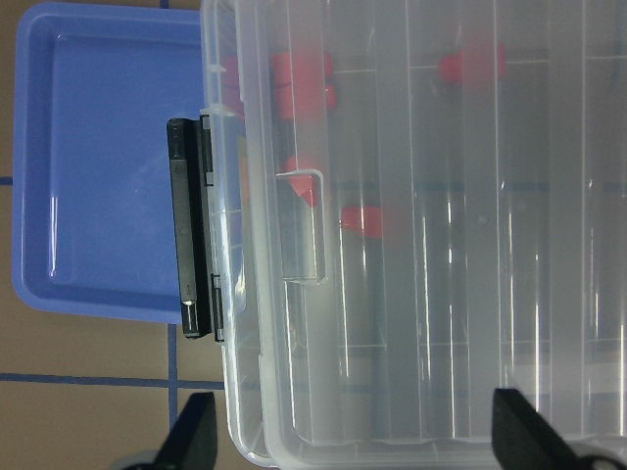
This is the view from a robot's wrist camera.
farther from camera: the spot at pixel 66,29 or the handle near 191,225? the spot at pixel 66,29
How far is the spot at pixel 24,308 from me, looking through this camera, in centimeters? ~53.1 centimeters
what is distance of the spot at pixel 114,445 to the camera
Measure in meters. ~0.545 meters
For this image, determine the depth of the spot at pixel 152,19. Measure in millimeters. ~466 millimeters
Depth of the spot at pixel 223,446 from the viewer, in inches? ~21.0 inches
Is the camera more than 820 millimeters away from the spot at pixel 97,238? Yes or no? no
